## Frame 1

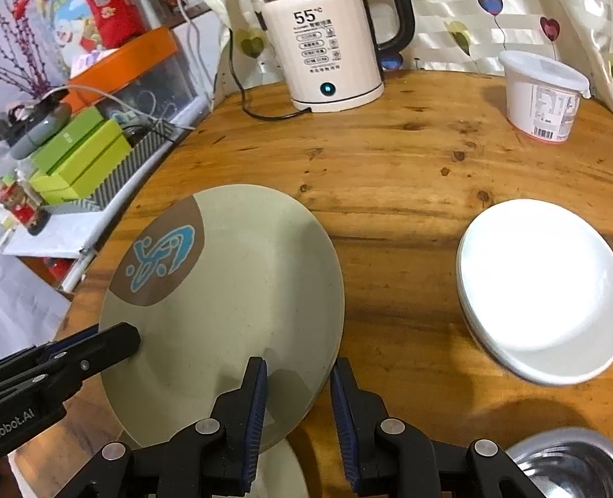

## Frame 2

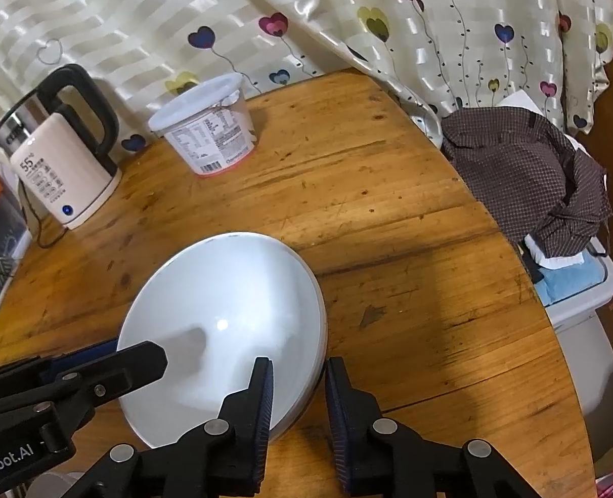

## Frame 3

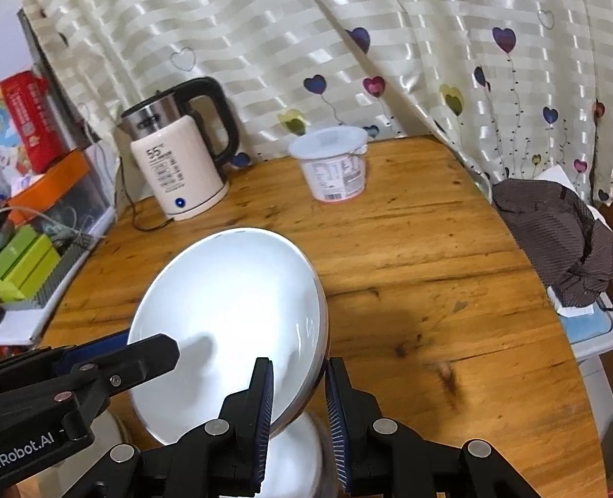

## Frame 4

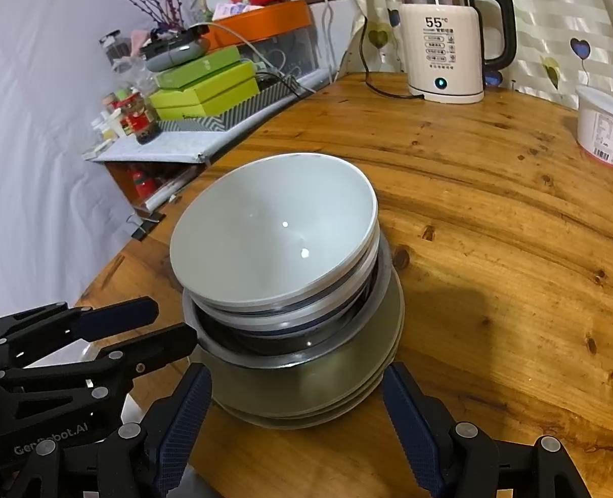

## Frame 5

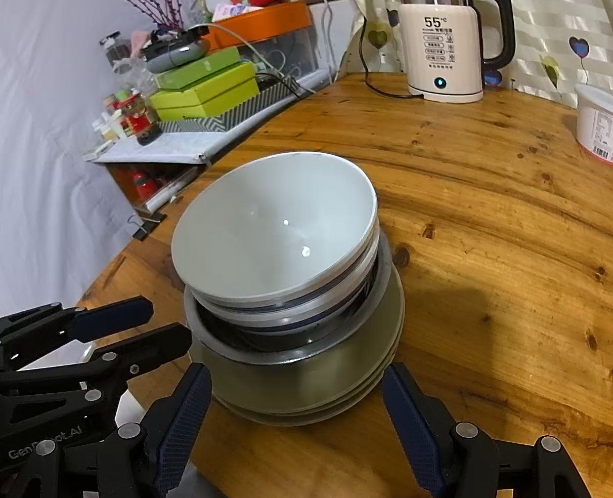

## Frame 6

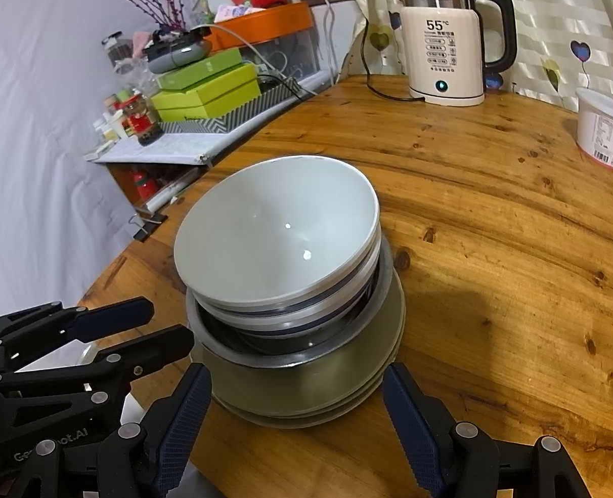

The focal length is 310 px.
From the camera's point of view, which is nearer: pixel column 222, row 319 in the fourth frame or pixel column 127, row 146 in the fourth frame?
pixel column 222, row 319 in the fourth frame
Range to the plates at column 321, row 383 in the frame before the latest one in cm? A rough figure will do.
15
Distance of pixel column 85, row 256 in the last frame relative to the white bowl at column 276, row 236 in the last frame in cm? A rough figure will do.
112
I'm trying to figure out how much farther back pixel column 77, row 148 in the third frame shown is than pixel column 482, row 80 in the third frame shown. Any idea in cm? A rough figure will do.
19
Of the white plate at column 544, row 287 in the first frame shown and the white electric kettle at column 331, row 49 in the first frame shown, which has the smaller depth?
white plate
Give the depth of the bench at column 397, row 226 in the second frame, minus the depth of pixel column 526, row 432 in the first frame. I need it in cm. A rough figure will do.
9
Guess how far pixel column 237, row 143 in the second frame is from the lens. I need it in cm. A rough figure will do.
33
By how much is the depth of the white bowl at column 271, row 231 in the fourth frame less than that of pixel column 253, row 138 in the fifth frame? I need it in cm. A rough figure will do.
28
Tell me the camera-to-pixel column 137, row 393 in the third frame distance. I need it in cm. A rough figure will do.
13
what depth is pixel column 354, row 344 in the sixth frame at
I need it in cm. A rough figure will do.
16
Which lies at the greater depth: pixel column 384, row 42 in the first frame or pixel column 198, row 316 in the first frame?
pixel column 384, row 42 in the first frame
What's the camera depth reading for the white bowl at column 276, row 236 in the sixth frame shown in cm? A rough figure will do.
21
